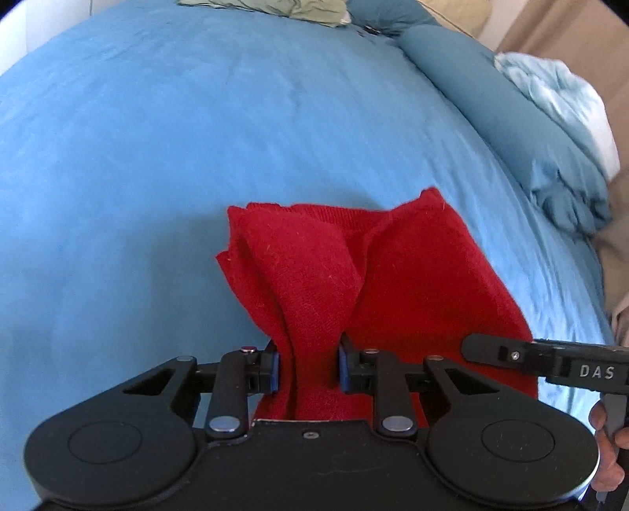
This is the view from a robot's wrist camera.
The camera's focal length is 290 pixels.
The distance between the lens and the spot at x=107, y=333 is 16 centimeters.
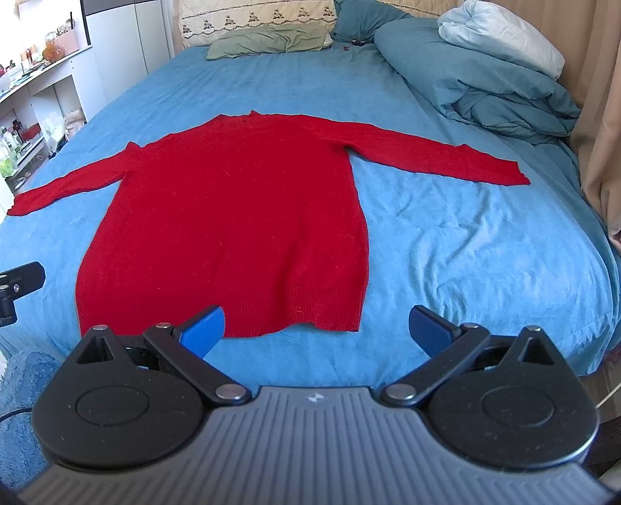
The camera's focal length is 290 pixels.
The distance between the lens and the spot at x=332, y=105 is 77 centimeters.
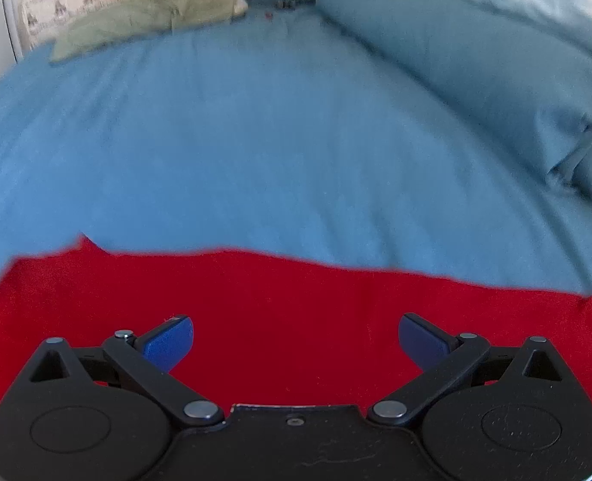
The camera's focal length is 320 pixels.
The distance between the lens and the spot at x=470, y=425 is 5 centimeters.
